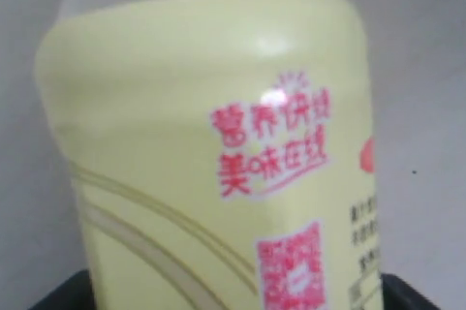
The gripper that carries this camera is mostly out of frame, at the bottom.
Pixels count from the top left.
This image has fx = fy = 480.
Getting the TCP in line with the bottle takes 0.6 cm left and 5.9 cm up.
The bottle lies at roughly 7.1 cm from the camera.
